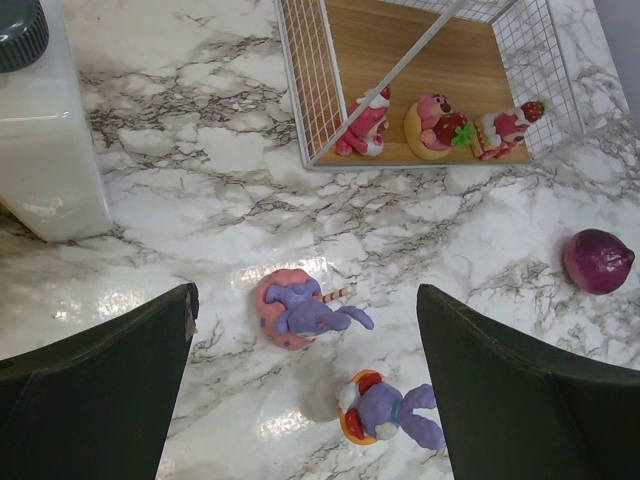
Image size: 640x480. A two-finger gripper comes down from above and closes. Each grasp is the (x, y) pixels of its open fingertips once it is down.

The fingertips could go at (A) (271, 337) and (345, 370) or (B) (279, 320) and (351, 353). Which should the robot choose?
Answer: B

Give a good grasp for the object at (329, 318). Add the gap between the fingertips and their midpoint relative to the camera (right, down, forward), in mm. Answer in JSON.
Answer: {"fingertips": [[331, 344], [340, 302]], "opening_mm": 30, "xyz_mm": [10, 56, 278]}

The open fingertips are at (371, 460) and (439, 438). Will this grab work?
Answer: Yes

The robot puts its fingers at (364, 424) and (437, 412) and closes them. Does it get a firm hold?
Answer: Yes

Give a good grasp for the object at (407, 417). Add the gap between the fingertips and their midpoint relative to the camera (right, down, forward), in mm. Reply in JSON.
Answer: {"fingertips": [[364, 450], [430, 363]], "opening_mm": 75, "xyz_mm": [51, 107, 261]}

